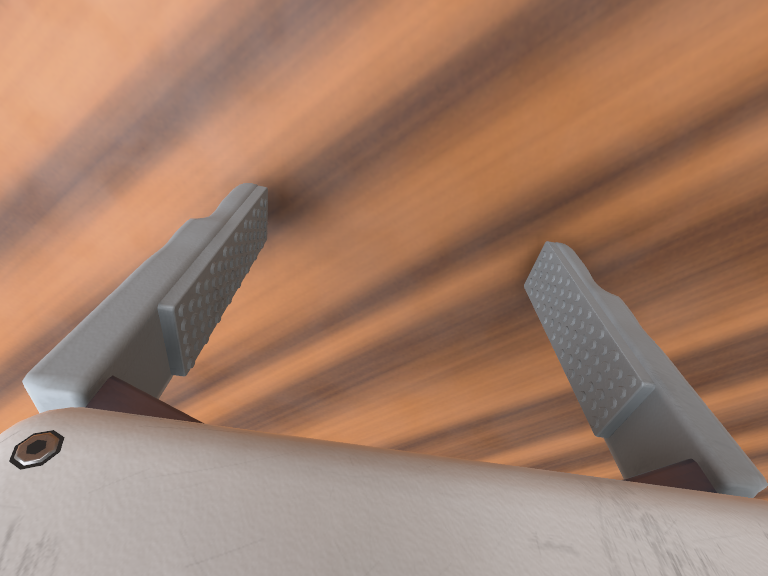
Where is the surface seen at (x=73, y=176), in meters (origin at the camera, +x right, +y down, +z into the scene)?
(-0.119, -0.043, 0.144)

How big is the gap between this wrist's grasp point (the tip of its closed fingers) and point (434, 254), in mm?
21

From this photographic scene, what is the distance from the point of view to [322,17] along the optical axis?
113mm

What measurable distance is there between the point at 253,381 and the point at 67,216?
115 mm

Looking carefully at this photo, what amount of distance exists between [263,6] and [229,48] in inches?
0.65

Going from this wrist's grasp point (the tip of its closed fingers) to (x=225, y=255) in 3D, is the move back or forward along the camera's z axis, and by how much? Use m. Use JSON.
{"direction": "back", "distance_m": 0.044}

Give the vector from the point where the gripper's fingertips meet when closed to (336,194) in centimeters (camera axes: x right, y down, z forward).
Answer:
(-2.7, -1.8, 0.1)

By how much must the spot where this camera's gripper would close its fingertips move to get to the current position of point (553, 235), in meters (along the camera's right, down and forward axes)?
(0.061, -0.003, 0.008)

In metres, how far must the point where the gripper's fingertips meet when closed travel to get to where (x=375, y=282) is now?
0.031

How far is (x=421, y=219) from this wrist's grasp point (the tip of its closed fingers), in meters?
0.013

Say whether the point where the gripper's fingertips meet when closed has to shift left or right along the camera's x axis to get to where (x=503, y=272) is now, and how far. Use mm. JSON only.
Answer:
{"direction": "right", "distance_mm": 44}

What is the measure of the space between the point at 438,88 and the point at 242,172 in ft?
0.252

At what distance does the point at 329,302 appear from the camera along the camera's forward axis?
0.177 m

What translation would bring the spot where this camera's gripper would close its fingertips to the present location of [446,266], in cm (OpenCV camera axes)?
(1.9, 0.9, 1.8)

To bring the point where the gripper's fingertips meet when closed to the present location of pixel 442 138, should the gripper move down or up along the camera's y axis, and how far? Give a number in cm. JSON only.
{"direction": "up", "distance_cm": 3.4}

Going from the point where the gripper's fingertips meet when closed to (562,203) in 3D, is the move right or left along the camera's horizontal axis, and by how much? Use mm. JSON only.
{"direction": "right", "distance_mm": 61}

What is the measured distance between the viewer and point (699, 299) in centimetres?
17.0

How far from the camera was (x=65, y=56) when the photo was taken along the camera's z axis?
121mm

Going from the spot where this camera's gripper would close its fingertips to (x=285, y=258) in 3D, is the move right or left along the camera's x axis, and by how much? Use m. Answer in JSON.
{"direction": "left", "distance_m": 0.051}

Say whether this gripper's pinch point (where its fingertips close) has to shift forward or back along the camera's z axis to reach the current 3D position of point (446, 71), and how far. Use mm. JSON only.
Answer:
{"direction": "back", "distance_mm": 24}
